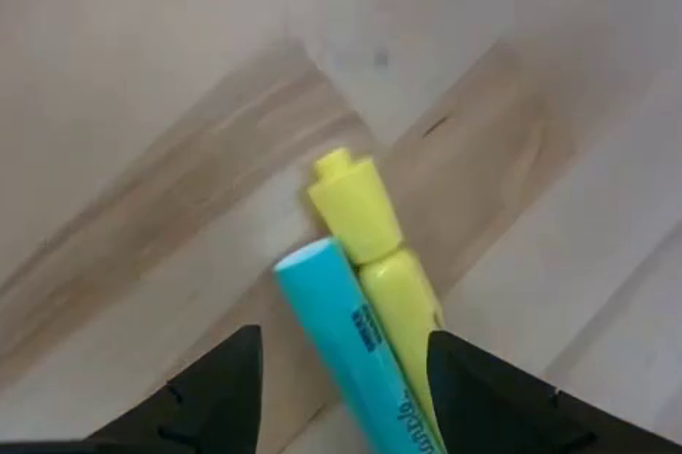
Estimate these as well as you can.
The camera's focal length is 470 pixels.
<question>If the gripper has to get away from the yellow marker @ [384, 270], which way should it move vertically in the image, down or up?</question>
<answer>down</answer>
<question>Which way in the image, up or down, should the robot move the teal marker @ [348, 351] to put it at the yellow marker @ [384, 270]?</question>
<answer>up</answer>
